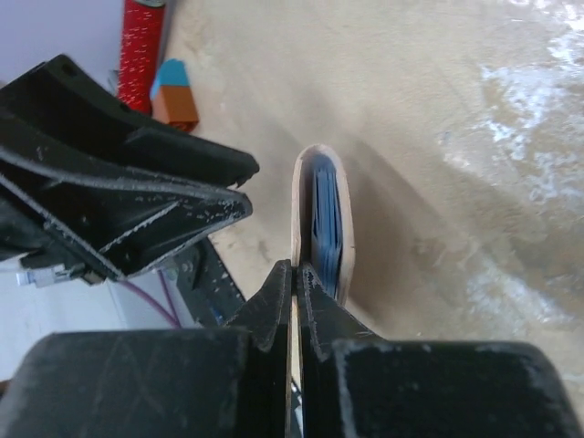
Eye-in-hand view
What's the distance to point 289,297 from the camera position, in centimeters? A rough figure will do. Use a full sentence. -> Measured from the camera, point 289,297 is 10 centimeters away.
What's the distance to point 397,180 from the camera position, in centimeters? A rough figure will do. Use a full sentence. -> Measured from the camera, point 397,180 is 19 centimeters away.
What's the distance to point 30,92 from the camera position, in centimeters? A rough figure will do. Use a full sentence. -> Measured from the camera, point 30,92 is 18 centimeters away.
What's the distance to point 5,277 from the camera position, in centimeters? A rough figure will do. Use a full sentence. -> Measured from the camera, point 5,277 is 244 centimeters away.
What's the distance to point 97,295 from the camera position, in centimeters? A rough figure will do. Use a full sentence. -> Measured from the camera, point 97,295 is 257 centimeters away.
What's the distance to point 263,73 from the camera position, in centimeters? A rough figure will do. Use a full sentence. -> Measured from the camera, point 263,73 is 26 centimeters away.
